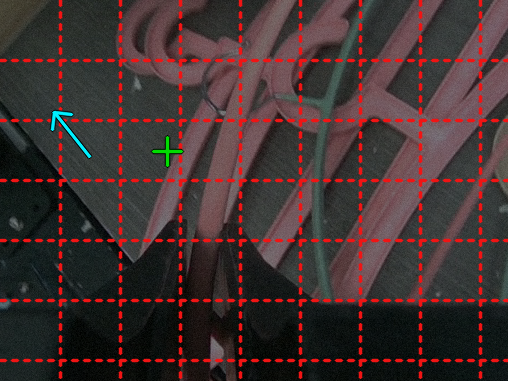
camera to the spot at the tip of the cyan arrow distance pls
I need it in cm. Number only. 40.4
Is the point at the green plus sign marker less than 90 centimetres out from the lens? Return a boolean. true
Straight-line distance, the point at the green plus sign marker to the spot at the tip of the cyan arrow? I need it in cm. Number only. 12.3
